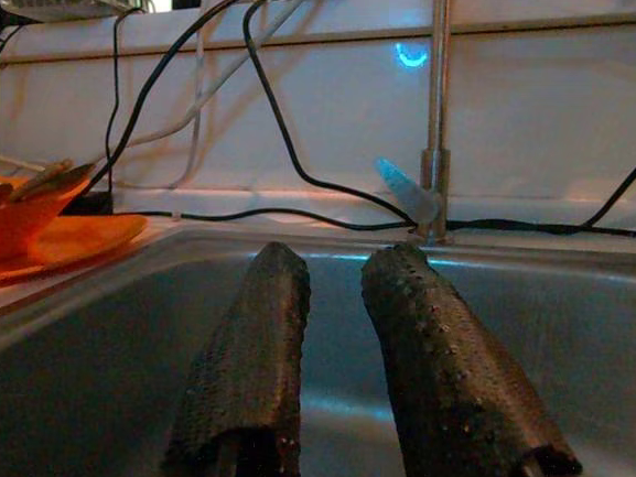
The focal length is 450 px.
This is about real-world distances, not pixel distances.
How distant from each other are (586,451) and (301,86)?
43.5 centimetres

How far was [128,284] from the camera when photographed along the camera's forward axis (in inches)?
14.02

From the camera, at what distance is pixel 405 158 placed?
0.471 metres

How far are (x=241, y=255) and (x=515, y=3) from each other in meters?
0.341

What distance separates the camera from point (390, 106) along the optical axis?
459 millimetres

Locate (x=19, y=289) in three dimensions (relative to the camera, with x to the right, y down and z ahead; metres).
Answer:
(-0.228, 0.039, 0.328)

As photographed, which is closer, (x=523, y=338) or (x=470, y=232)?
(x=523, y=338)

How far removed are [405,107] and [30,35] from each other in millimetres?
468

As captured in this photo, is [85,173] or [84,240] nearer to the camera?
[85,173]

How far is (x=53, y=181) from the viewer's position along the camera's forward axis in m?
0.319

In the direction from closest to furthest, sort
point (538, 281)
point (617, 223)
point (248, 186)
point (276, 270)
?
point (276, 270), point (538, 281), point (617, 223), point (248, 186)

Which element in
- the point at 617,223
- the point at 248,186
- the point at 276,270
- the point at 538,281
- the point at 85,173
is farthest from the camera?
the point at 248,186

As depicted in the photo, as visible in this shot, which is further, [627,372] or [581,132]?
[581,132]

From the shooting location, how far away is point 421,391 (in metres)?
0.068

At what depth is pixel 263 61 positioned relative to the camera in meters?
0.485

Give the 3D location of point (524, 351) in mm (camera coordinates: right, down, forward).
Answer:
(179, 99, 387)

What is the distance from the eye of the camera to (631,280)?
1.147 feet

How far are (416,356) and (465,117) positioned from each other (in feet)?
1.393

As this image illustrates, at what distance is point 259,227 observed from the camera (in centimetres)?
50.0

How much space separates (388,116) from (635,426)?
13.63 inches

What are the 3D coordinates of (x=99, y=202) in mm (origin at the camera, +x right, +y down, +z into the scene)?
(-284, -47, 560)

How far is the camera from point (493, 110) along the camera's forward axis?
1.444 ft

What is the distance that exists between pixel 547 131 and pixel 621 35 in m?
0.100
